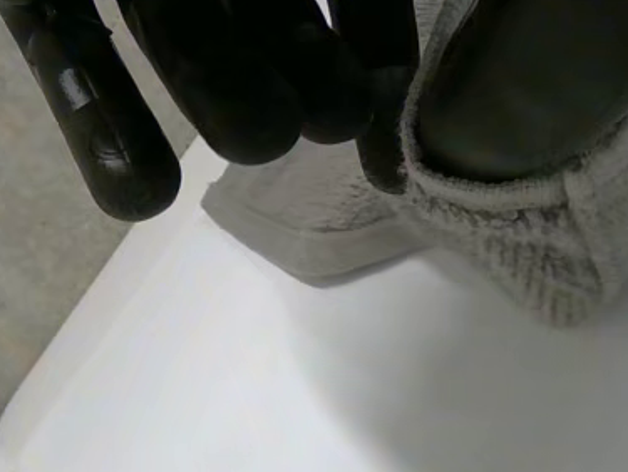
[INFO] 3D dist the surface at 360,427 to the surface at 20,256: 49.4 cm.
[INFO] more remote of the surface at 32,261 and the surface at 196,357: The surface at 32,261.
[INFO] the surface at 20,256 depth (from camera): 61.1 cm.
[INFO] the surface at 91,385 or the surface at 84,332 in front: The surface at 91,385.
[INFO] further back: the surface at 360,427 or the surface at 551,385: The surface at 360,427.
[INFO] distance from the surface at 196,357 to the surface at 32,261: 35.0 cm.
